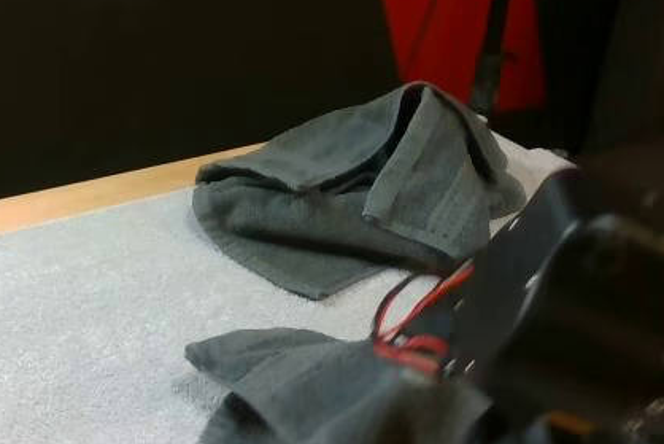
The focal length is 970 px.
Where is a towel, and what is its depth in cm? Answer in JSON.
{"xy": [396, 180], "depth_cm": 69.1}
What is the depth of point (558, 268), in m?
0.259
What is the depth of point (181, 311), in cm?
65.4
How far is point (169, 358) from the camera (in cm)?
61.0
